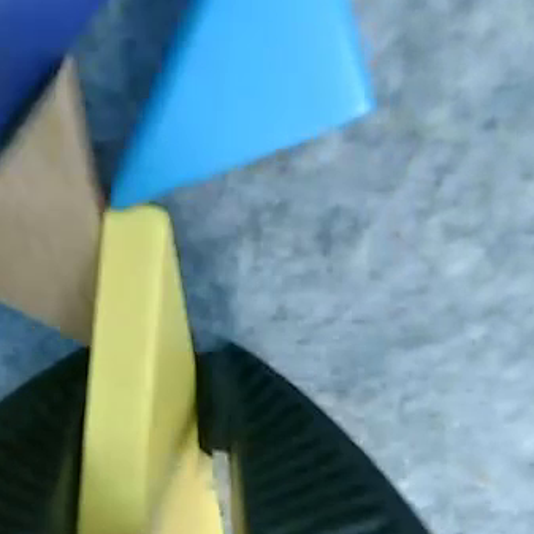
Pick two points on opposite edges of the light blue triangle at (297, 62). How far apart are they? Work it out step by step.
Physical size ≈ 2.3 cm
Edge pixels: (189, 16), (371, 94)
Size in the image = sqrt((371 - 189)^2 + (94 - 16)^2) = 198 px
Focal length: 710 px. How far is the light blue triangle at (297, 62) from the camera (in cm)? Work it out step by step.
Depth = focal length * physical size / size in the image = 710 * 2.3 / 198 = 8.2 cm
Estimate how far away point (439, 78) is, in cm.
9.1
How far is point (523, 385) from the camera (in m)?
0.120
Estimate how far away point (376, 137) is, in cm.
9.6
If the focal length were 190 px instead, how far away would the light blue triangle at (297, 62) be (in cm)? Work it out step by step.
Depth = focal length * physical size / size in the image = 190 * 2.3 / 198 = 2.2 cm
